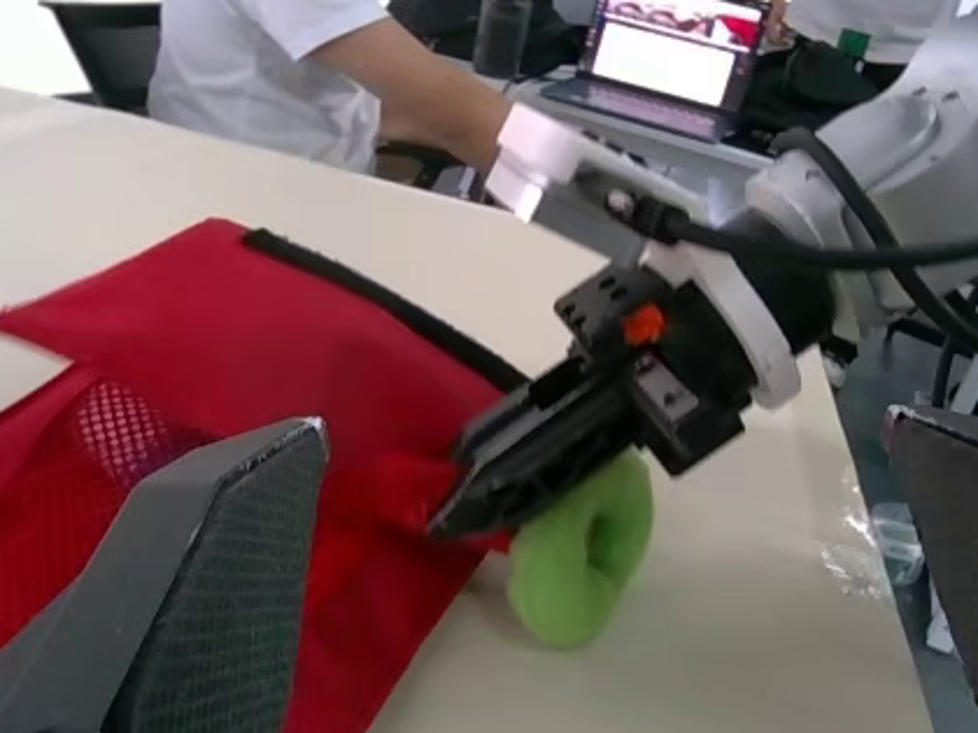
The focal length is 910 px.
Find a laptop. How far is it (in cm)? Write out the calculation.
Position in the image: (674, 45)
Endpoints: (591, 32), (750, 76)
Size in pixels = √((750 − 591)² + (76 − 32)²) = 165 px
Actual size ≈ 25.6 cm
Distance = focal length × actual size ÷ size in pixels = 910 × 25.6 ÷ 165 = 141.2 cm
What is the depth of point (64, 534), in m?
0.271
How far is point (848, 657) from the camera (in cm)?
32.0
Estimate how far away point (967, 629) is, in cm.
8.6
